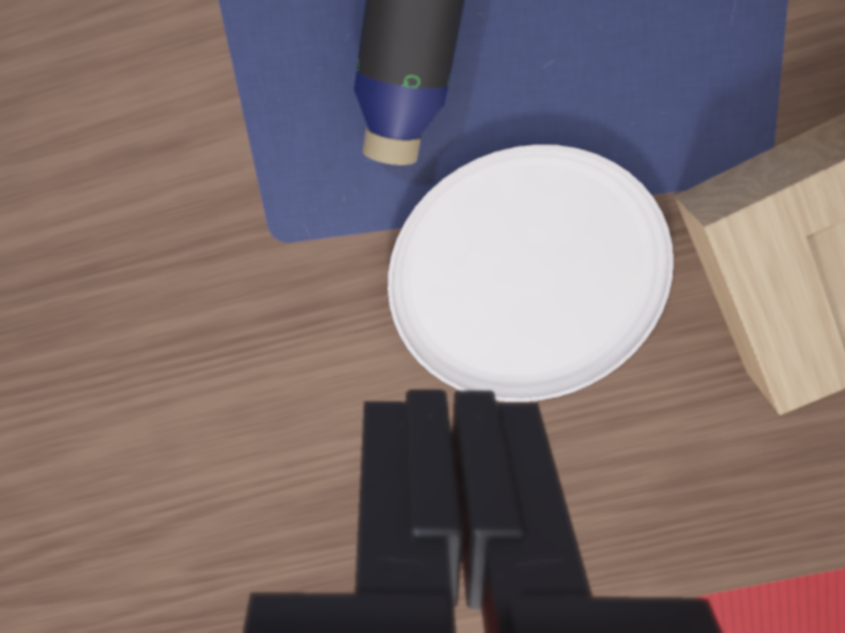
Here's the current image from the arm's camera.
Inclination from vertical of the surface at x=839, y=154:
1 deg
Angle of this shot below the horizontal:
62 deg
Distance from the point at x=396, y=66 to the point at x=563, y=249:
0.163m
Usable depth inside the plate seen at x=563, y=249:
0.010m
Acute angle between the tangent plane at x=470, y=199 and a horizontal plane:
0 deg
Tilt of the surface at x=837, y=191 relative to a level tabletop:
0 deg
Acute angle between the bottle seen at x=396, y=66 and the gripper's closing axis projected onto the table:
81 deg
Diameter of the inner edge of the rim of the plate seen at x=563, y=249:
0.168m
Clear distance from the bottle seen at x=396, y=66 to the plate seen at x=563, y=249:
0.024m
